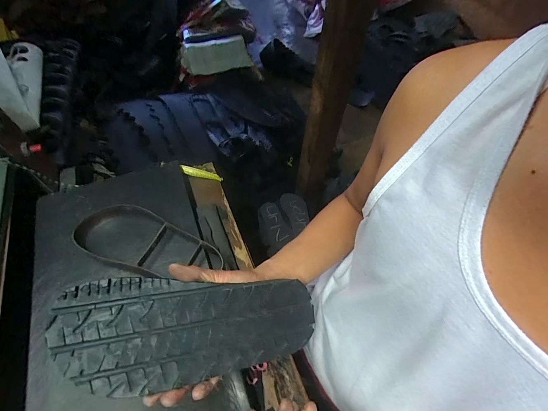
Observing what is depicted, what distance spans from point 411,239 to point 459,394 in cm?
13.3

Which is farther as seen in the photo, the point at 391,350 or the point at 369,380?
the point at 369,380

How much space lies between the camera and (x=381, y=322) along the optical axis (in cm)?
28.3

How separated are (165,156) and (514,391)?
5.006ft

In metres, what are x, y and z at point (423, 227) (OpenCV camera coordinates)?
(0.116, 0.017, 0.214)

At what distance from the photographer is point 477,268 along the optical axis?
18.4 centimetres

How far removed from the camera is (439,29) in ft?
6.11

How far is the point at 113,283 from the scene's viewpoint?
0.931ft

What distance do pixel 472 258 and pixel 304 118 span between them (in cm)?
168.2

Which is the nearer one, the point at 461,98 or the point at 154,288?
the point at 461,98

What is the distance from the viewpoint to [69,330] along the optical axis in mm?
264

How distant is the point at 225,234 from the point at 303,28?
2.19 metres

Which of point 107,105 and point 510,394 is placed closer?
point 510,394

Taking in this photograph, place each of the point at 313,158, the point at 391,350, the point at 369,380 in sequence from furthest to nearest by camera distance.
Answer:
the point at 313,158, the point at 369,380, the point at 391,350

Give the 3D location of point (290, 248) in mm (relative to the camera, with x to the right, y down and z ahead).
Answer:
(24, 63, 404)

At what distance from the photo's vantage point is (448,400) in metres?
0.24

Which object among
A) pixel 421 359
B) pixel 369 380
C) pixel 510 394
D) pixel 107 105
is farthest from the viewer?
pixel 107 105

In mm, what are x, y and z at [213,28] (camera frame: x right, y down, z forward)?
(-398, -1175, 1829)

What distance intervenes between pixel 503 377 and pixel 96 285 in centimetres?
35.1

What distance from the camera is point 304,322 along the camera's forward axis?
1.131 ft

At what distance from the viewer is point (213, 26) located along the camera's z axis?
1806 mm

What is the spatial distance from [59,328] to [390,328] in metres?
0.32

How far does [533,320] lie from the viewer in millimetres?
165
